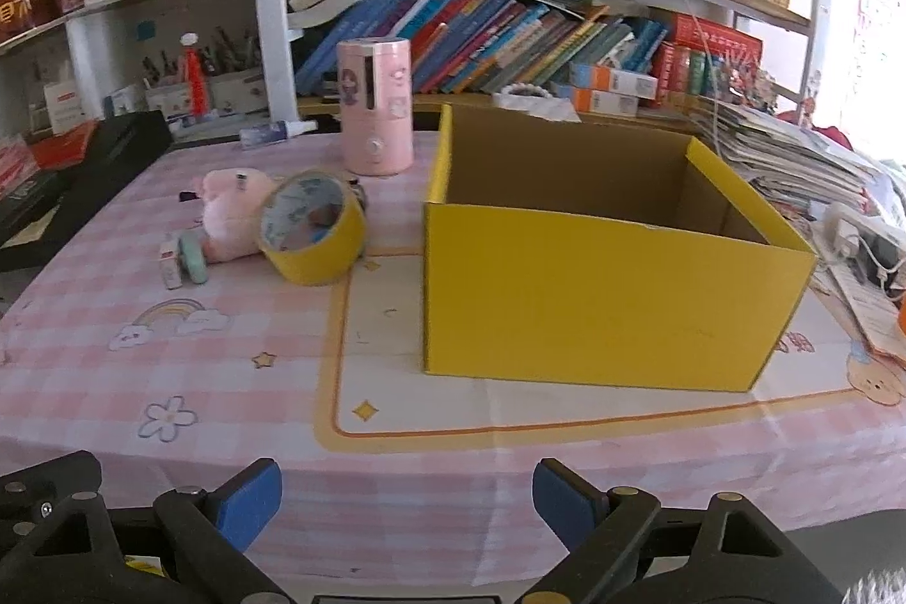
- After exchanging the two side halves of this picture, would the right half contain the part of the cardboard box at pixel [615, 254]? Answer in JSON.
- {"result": "no"}
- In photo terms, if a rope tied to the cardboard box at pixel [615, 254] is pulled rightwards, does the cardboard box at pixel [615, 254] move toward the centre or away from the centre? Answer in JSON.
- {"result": "away from the centre"}
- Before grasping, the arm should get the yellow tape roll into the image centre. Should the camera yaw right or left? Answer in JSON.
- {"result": "left"}
